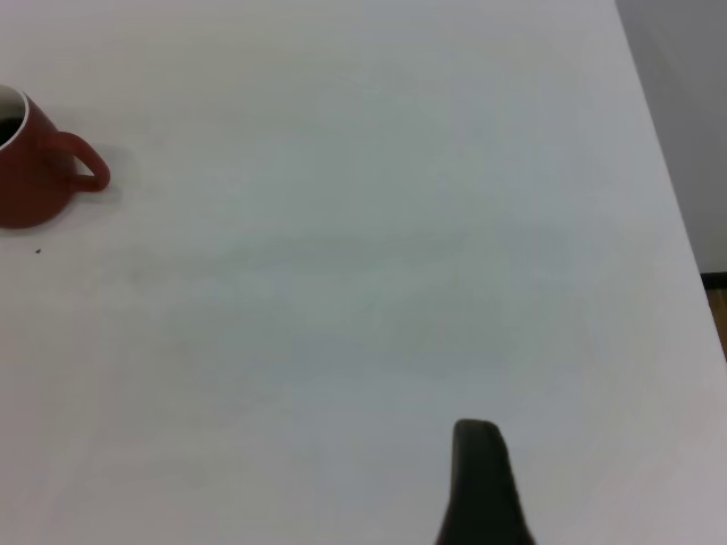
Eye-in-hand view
1. Which is the more faraway one, the cup seen at (34, 183) or point (476, 22)?
point (476, 22)
2. Point (701, 87) and the cup seen at (34, 183): distance? Answer in mm. Number only.
739
3. Quick one: depth of point (247, 287)? Answer in mm. Number only.
544
